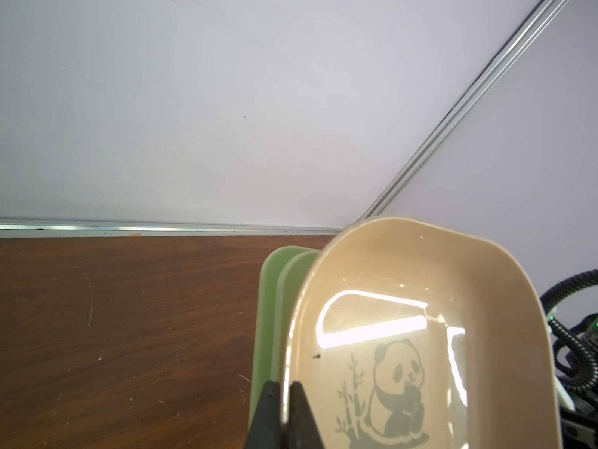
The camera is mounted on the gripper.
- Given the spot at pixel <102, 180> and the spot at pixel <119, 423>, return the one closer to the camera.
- the spot at pixel <119, 423>
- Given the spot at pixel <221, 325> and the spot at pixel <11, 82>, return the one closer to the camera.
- the spot at pixel <11, 82>
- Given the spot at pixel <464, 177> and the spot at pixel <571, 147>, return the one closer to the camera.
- the spot at pixel <571, 147>
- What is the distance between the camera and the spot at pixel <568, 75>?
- ~55.3 cm
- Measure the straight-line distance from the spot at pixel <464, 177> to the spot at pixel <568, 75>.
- ~22.7 cm
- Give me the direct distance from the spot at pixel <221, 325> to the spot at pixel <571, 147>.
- ~71.9 cm
